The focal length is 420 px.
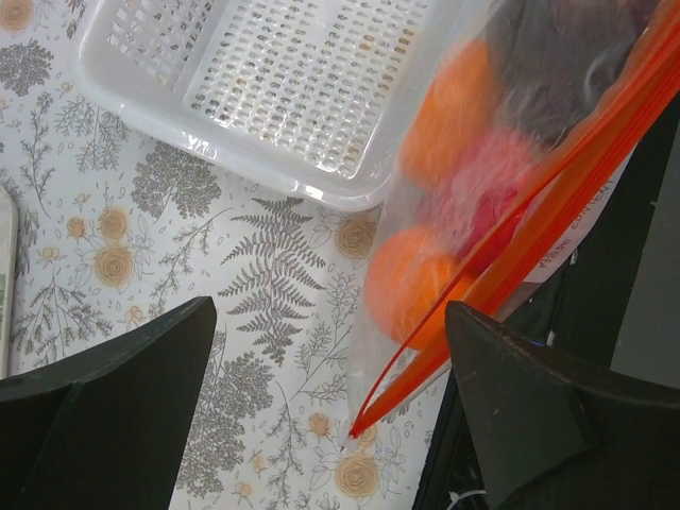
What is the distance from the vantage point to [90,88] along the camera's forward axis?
30.1 cm

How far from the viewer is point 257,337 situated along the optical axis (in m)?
0.387

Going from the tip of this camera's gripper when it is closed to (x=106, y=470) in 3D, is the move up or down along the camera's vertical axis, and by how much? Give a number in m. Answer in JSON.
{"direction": "down", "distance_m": 0.023}

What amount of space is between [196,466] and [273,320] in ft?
0.510

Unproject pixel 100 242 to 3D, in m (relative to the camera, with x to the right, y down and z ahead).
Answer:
(-0.227, -0.016, 0.406)

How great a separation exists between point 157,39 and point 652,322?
50.6 cm

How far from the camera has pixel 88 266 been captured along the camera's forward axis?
15.96 inches

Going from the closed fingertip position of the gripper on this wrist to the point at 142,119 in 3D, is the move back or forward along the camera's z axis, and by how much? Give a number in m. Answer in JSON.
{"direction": "forward", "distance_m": 0.147}

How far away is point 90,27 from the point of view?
306 millimetres

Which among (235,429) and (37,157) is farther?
(37,157)

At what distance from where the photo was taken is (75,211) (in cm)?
41.0

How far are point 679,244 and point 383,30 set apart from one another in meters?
0.330

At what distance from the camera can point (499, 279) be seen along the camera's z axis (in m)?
0.148

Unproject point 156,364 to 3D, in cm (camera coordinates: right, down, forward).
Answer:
(-4.3, 2.6, 10.2)

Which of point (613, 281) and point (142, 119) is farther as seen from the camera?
point (613, 281)

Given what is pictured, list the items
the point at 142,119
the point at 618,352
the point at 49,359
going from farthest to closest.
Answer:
the point at 49,359
the point at 618,352
the point at 142,119

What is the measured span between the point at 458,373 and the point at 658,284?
337 millimetres

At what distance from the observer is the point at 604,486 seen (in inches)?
2.58

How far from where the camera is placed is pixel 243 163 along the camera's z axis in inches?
11.43

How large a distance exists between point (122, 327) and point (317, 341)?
189 mm

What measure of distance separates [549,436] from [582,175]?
0.079m

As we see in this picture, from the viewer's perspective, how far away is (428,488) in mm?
367

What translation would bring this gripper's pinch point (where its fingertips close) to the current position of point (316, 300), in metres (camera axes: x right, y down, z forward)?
(-0.013, 0.020, 0.235)

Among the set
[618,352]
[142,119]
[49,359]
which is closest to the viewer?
[142,119]

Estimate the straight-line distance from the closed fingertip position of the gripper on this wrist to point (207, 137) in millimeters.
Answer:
200

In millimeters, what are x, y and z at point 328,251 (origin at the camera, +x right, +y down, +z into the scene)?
(-3, -7, 386)

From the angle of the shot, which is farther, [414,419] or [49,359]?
[49,359]
